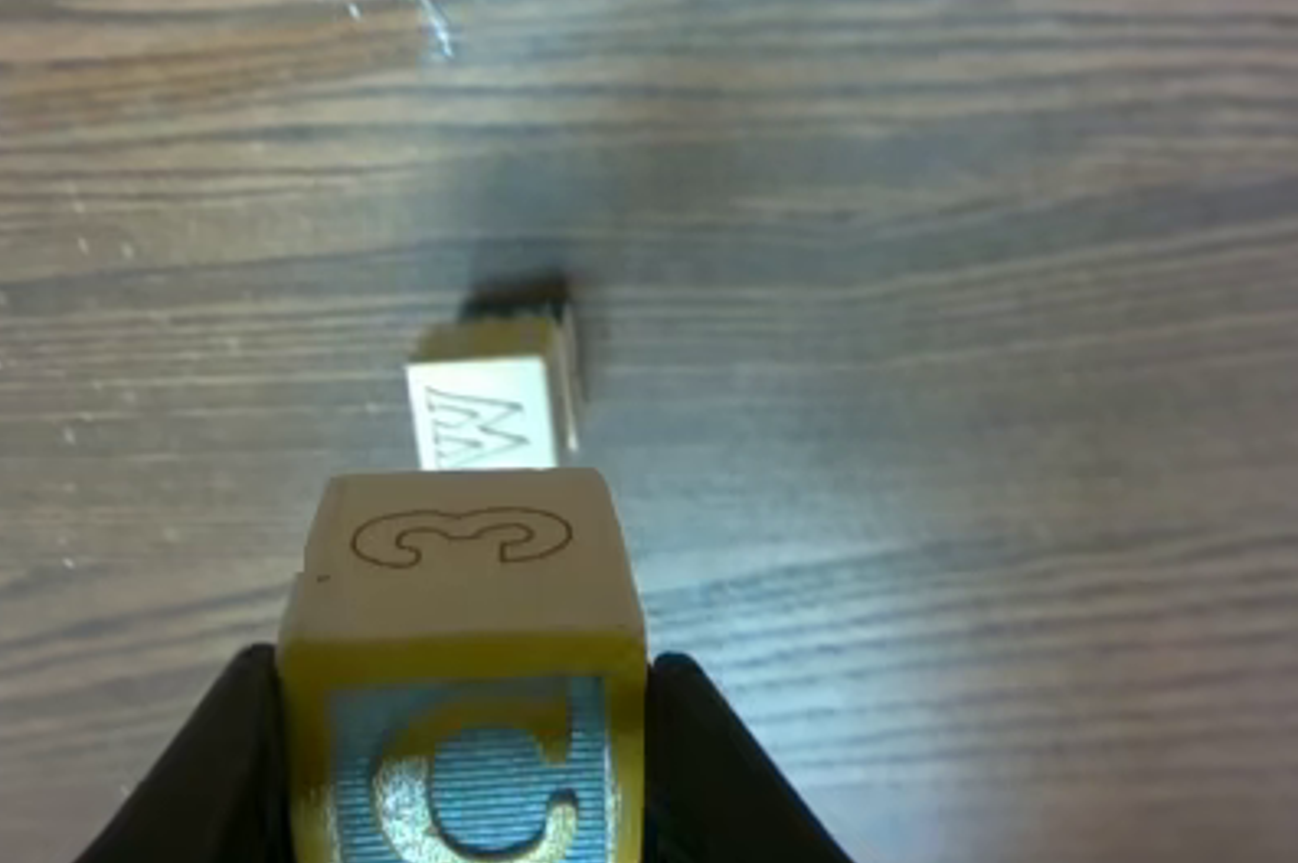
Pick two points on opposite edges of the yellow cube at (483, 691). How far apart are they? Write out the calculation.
Actual size ≈ 2.8 cm
Edge pixels: (286, 691), (642, 691)
Apparent size = 642 - 286 = 356 px
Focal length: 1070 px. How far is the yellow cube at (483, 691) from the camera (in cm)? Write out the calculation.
Depth = focal length · actual size / apparent size = 1070 · 2.8 / 356 = 8.4 cm
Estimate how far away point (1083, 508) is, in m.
0.272
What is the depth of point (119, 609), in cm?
32.3
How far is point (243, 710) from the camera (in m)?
0.076
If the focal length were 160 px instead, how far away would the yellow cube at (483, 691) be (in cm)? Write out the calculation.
Depth = focal length · actual size / apparent size = 160 · 2.8 / 356 = 1.3 cm
